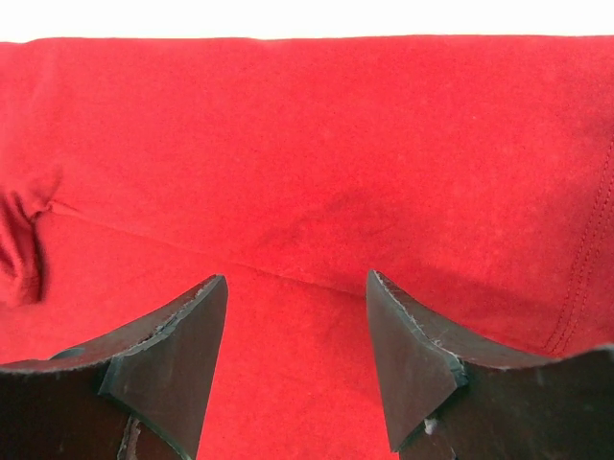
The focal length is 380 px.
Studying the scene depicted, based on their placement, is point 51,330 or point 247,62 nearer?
point 247,62

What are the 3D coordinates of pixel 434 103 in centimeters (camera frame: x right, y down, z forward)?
(6.6, -6.8, 19.8)

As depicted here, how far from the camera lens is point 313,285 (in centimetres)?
22.7

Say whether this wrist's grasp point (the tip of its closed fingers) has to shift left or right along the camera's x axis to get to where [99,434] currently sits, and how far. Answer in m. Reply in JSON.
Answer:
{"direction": "left", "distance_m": 0.030}

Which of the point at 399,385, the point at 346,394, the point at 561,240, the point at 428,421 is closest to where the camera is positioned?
the point at 428,421

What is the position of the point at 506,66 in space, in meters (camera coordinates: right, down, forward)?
(0.097, -0.082, 0.185)

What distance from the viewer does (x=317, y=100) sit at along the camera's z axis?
0.720 ft

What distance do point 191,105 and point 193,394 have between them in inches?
7.77

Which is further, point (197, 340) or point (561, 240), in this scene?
point (561, 240)

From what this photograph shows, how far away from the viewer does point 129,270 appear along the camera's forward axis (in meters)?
0.275

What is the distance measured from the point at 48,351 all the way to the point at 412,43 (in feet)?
1.152

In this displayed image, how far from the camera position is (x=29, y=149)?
0.295 meters

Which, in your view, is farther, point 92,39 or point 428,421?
point 92,39

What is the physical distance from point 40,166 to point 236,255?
18.4cm

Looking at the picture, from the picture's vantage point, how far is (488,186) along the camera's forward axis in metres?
0.192

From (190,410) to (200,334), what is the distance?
0.068 feet

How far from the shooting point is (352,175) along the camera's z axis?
0.707ft

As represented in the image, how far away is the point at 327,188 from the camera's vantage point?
22.1cm

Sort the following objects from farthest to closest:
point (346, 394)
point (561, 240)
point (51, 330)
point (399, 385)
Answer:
point (51, 330)
point (346, 394)
point (561, 240)
point (399, 385)

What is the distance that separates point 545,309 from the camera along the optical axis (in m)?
0.185

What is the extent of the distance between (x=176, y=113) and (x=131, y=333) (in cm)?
20.2

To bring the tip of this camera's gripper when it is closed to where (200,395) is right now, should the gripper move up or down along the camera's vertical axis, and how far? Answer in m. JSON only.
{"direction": "down", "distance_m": 0.029}

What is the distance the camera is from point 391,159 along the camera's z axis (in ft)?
0.681

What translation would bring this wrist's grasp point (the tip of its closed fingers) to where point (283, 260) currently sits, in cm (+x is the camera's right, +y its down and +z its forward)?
(-1.0, -0.2, 8.3)

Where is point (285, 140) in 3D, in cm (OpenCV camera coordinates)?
(-1.4, -5.5, 22.8)

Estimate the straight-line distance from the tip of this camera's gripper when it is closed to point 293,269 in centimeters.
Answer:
8.1

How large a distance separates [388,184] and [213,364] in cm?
13.1
